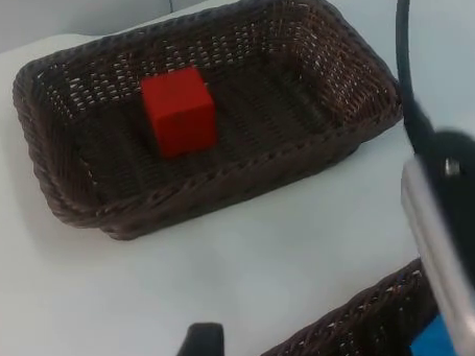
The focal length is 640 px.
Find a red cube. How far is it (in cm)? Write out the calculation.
Location: (179, 112)
Endpoints: (169, 72), (192, 151)
Size in pixels = sqrt((192 - 169)^2 + (151 - 72)^2) = 82 px
Actual size ≈ 6.8 cm
Distance = focal length * actual size / size in pixels = 640 * 6.8 / 82 = 53.1 cm
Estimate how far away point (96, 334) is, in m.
0.47
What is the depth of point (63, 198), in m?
0.45
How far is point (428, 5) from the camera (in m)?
0.69
